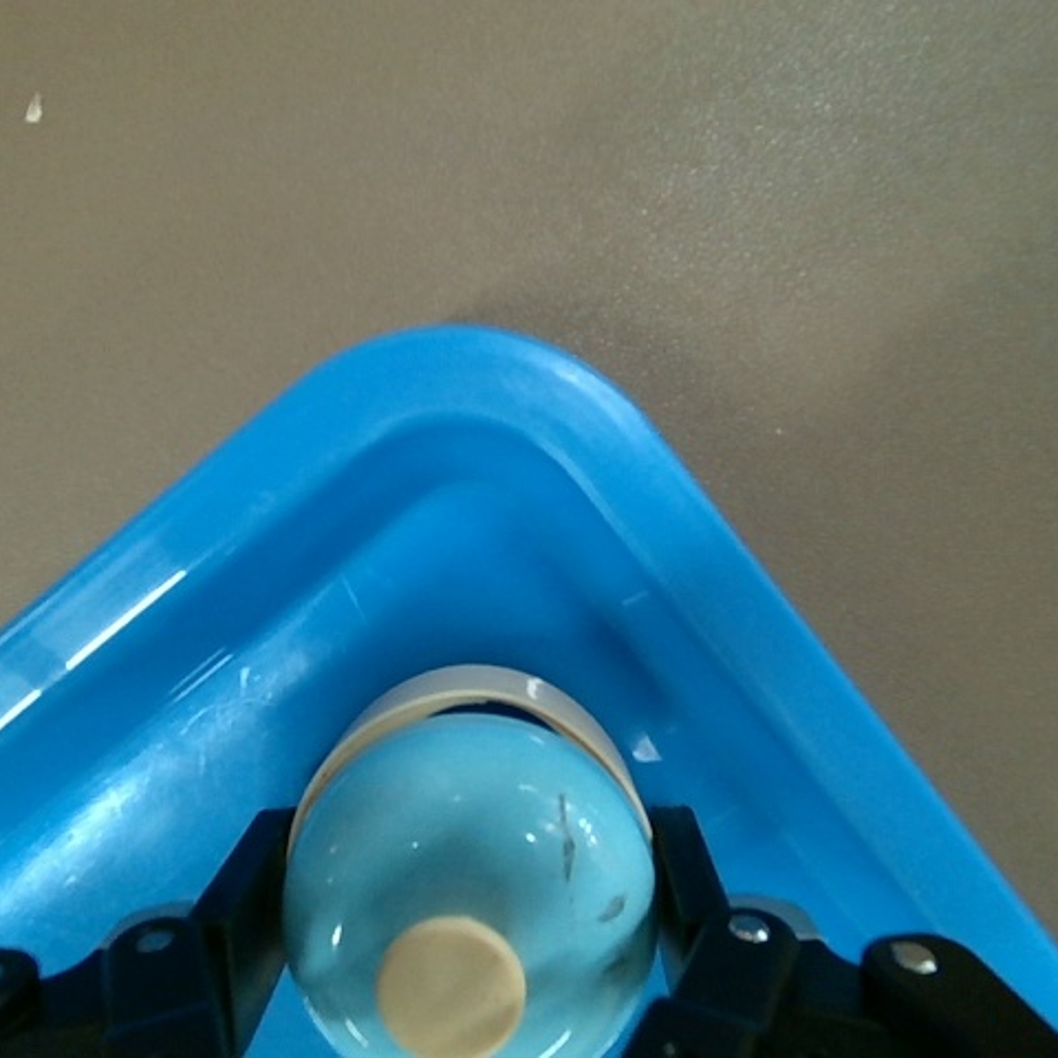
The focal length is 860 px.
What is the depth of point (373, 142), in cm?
15.3
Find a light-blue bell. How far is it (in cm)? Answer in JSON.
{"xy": [472, 884], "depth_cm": 11.9}
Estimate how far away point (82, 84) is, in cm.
15.2
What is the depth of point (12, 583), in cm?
16.1
